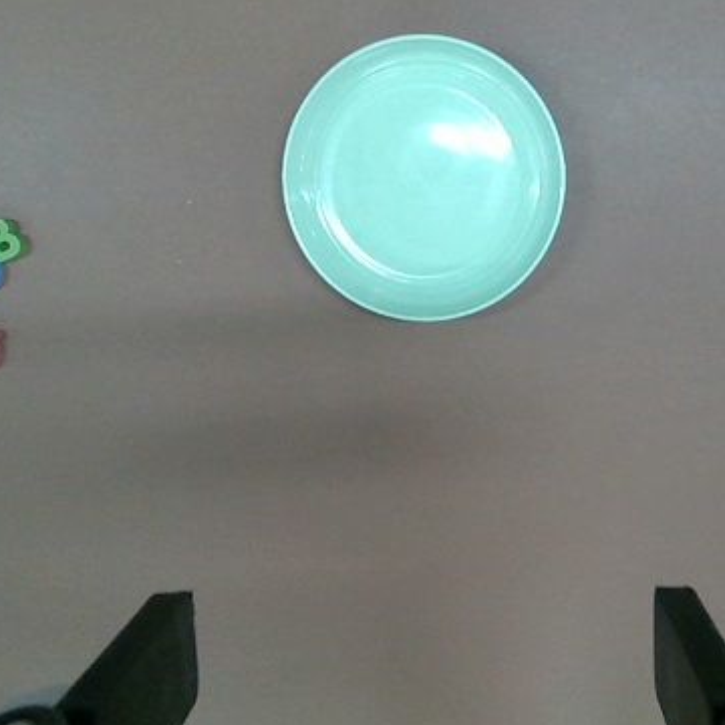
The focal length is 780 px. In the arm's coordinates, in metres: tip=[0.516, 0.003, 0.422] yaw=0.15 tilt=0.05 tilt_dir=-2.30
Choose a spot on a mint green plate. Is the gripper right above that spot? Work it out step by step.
Mint green plate: pixel (423, 160)
Where the gripper would land: (479, 313)
Gap right in the image ≈ -0.040 m
Gap up in the image ≈ 0.113 m
Image right, in the arm's axes = (cos(yaw), sin(yaw)) = (cos(0.15), sin(0.15)) = (0.989, 0.149)
Image up, in the arm's axes = (-sin(yaw), cos(yaw)) = (-0.149, 0.989)
Move = gap right * image right + gap up * image up = -0.040 * (0.989, 0.149) + 0.113 * (-0.149, 0.989) = (-0.056, 0.106) m
Goal = tip + move = (0.516, 0.003) + (-0.056, 0.106) = (0.460, 0.109) m
Length of the move = sqrt((-0.056)^2 + 0.106^2) = 0.120 m
Lined up (within 0.02 m)? 0.120 >= 0.02, so no
